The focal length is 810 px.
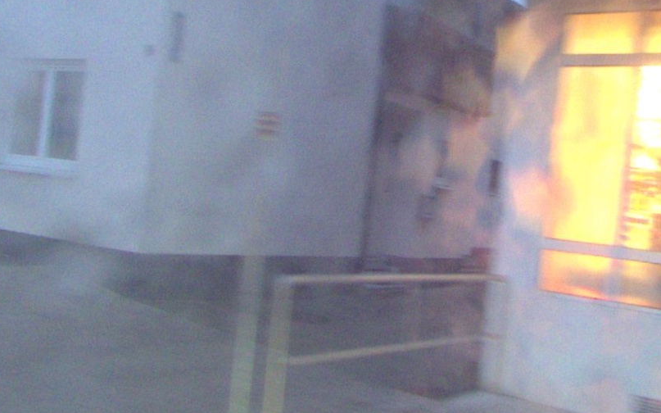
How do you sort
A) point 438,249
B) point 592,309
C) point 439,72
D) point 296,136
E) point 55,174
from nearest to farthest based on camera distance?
point 592,309, point 55,174, point 296,136, point 439,72, point 438,249

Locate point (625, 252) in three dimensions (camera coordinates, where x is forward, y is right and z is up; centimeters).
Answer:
(554, 211, -32)

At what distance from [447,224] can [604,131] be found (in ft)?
27.8

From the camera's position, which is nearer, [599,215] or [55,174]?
[599,215]

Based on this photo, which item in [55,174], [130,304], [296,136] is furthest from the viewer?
[296,136]

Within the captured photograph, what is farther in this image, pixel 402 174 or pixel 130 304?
pixel 402 174

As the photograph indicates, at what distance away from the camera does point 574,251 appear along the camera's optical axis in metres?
5.79

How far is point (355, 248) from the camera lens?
39.3ft

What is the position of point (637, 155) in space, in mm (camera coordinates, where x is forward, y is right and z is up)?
(5523, 2191, 355)

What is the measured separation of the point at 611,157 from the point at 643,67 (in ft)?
2.18

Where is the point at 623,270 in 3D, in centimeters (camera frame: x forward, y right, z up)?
(552, 209, -44)

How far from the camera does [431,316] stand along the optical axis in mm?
10960

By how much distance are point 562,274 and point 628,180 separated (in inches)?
34.8

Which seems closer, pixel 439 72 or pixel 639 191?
pixel 639 191

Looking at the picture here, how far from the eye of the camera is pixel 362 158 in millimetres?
11856

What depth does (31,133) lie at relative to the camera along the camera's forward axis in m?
10.7

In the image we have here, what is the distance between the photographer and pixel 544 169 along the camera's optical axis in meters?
6.01

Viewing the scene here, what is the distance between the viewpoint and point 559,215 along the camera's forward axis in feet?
19.7

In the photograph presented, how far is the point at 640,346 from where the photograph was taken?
212 inches

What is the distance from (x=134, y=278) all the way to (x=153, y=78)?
2.04m

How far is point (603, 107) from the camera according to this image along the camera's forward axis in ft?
19.0

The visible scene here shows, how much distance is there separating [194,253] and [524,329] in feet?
14.9

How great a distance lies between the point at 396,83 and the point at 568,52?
6400mm
